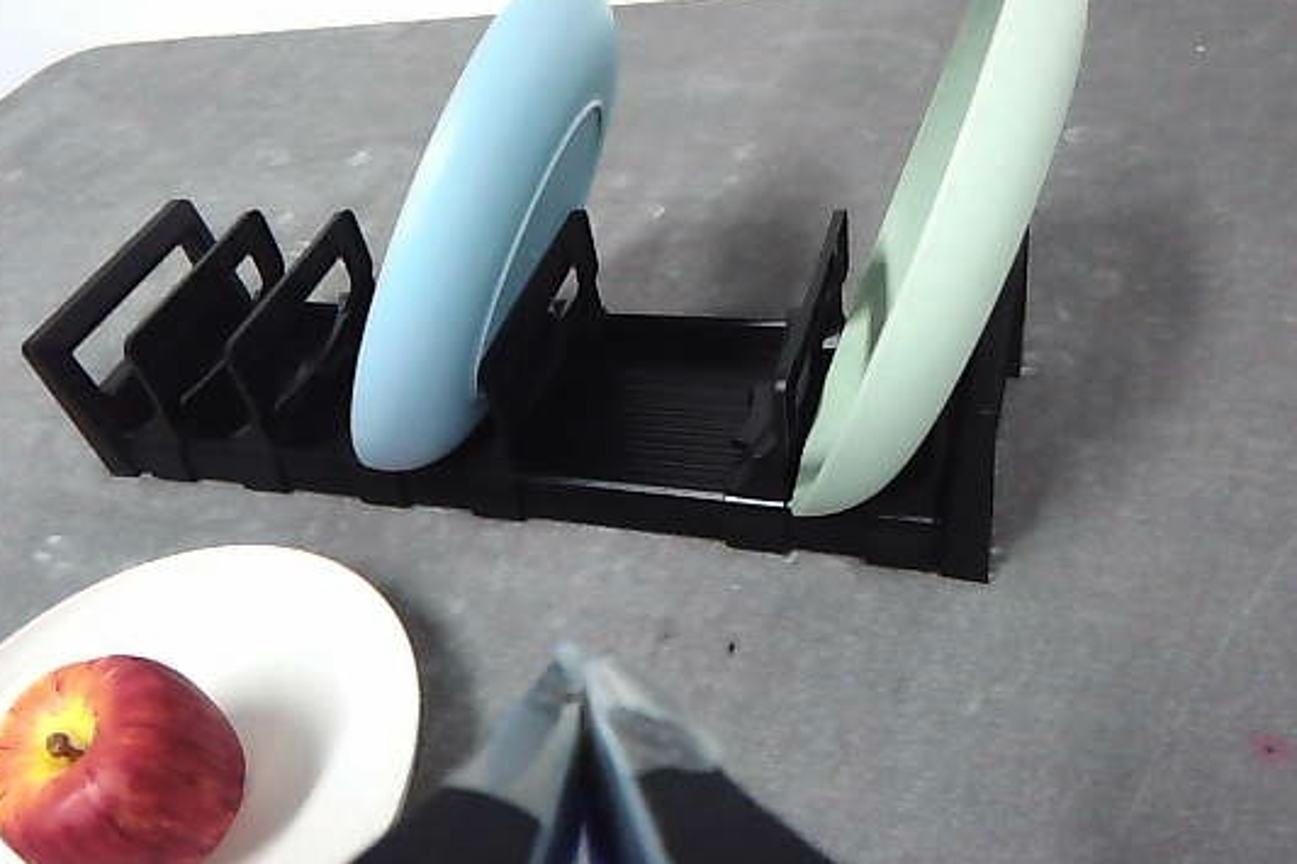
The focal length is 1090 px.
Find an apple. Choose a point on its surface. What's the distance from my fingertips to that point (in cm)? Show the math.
Where the fingertips would meet: pixel (585, 685), depth: about 13.4 cm
Apple: pixel (115, 767), depth: about 31.7 cm
Ahead = object depth - fingertip depth = 31.7 - 13.4 = 18.3 cm
Right of the fingertips: about -13.5 cm
Down from the fingertips: about 5.9 cm
Straight-line distance = sqrt(ahead^2 + right^2 + down^2) = sqrt(18.3^2 + (-13.5)^2 + 5.9^2) = 23.5 cm
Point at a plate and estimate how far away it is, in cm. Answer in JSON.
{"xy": [509, 159], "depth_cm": 33.0}
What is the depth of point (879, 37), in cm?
66.6
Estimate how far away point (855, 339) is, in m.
0.442
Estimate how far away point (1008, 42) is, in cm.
25.9
